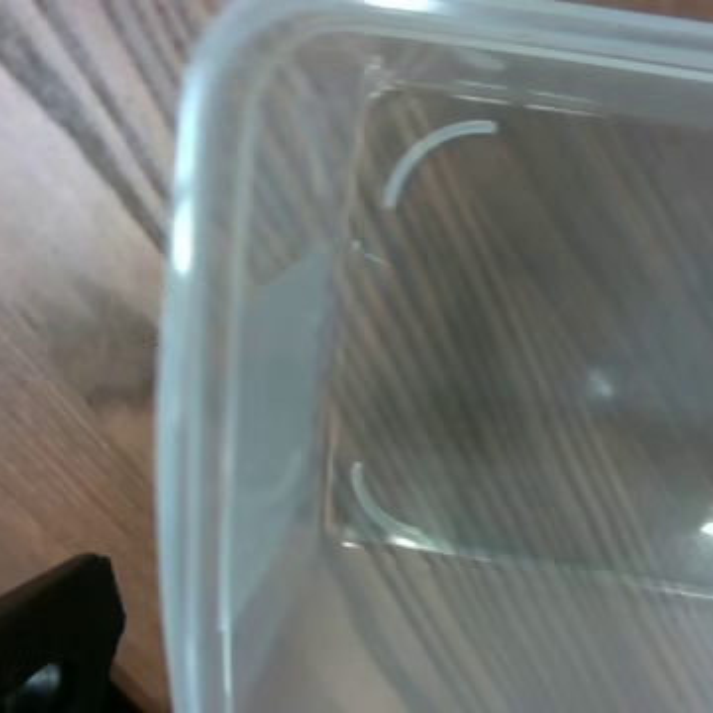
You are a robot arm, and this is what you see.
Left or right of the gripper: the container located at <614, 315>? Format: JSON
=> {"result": "right"}
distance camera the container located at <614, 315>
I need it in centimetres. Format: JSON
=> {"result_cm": 20.2}
